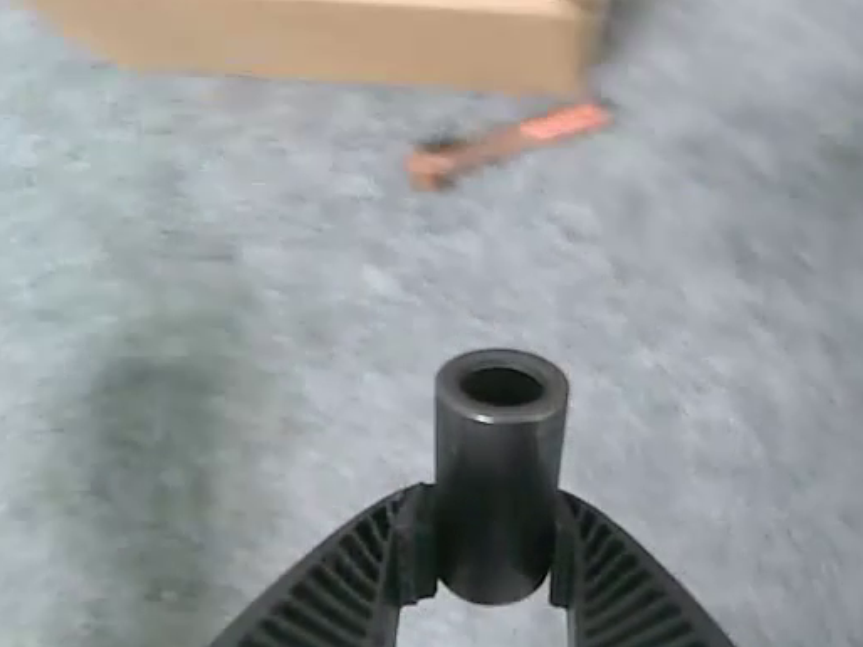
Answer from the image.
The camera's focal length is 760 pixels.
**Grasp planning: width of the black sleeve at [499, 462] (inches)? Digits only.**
0.7

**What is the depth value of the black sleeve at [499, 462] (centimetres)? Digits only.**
10.9

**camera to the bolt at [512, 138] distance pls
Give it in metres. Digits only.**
0.276

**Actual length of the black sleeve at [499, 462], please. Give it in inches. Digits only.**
1.6

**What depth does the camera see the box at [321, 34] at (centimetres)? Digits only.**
24.9

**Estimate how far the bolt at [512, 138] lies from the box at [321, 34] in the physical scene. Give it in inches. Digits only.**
2.8

